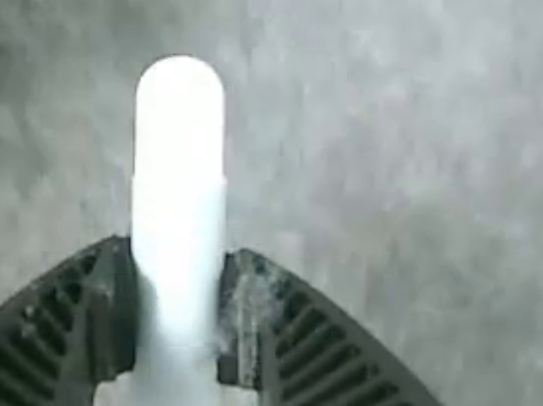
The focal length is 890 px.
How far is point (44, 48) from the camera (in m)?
0.247
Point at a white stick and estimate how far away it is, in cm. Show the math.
Location: (177, 183)
Endpoints: (140, 326), (214, 328)
Span in pixels = sqrt((214 - 140)^2 + (328 - 326)^2) = 74 px
Actual span ≈ 1.0 cm
Depth = focal length * actual span / span in pixels = 890 * 1.0 / 74 = 12.0 cm
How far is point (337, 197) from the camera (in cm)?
25.2
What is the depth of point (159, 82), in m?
0.119
